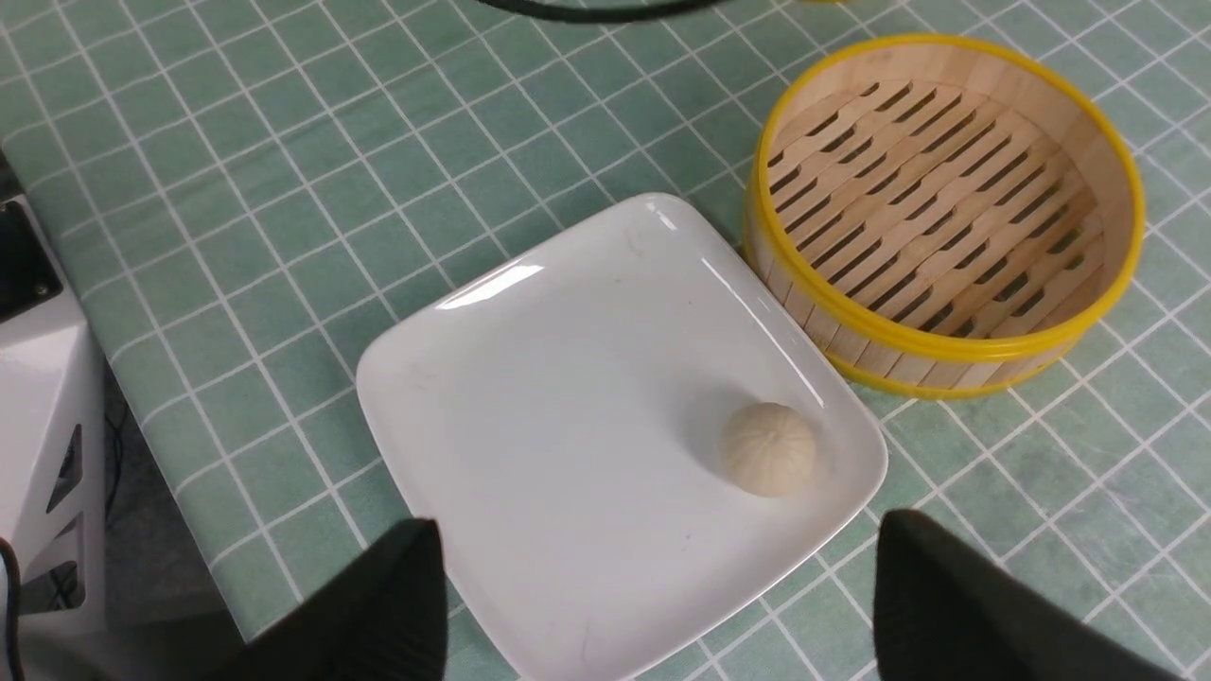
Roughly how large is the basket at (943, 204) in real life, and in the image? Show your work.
Real size ≈ 22.8 cm
Opposite edges: (811, 69), (1068, 347)
Apparent size = √((1068 - 811)² + (347 - 69)²) = 379 px
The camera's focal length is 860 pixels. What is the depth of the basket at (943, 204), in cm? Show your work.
Depth = focal length × real size / apparent size = 860 × 22.8 / 379 = 51.7 cm
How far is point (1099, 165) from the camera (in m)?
0.536
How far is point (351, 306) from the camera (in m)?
0.542
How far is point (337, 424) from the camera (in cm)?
51.0
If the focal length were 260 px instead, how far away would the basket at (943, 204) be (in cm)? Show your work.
Depth = focal length × real size / apparent size = 260 × 22.8 / 379 = 15.6 cm
